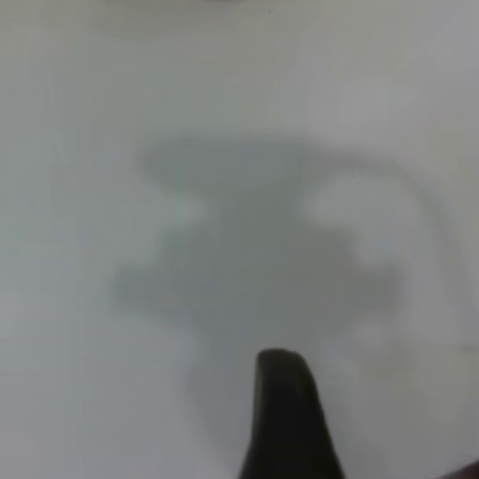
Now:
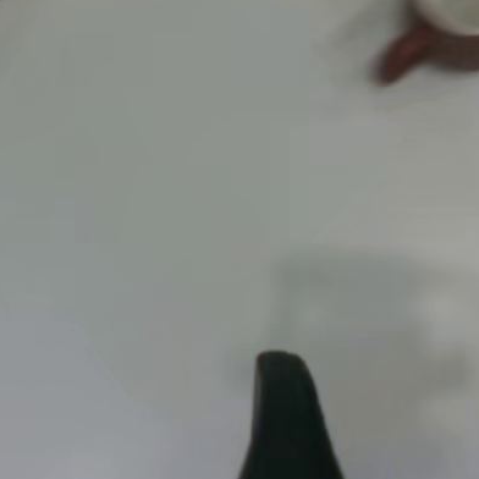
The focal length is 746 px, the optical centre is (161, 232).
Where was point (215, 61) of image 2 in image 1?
out of view
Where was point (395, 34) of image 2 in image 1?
out of view
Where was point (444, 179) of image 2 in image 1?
out of view
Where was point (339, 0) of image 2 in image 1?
out of view
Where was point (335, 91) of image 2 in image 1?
out of view
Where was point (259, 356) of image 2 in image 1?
on the gripper
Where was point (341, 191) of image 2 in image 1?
out of view
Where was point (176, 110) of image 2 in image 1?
out of view
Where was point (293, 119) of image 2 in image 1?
out of view
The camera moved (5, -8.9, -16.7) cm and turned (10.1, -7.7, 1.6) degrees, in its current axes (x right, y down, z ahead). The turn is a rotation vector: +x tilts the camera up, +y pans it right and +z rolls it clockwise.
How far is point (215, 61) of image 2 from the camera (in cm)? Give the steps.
In image 1: out of view, so can't triangulate
Depth by eye ≈ 59.0 cm
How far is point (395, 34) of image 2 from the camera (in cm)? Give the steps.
In image 1: out of view, so can't triangulate
Depth by eye ≈ 55.5 cm
